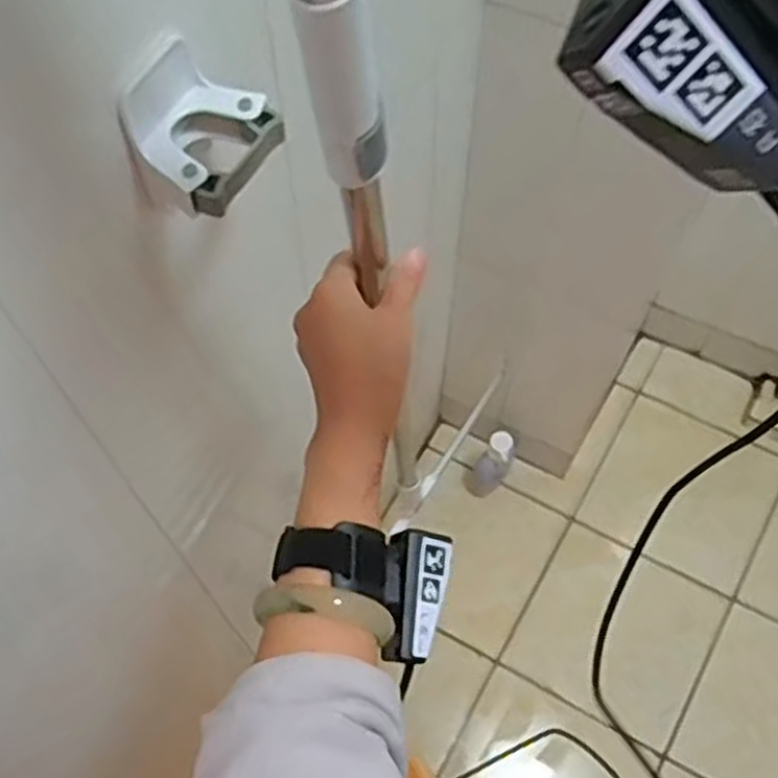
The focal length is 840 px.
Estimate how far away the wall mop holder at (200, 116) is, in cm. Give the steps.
Endpoints: (126, 86), (251, 178)
Real span ≈ 8.4 cm
Apparent span = √((251 − 126)² + (178 − 86)²) = 155 px
Depth = focal length × real span / apparent span = 840 × 8.4 / 155 = 45.5 cm
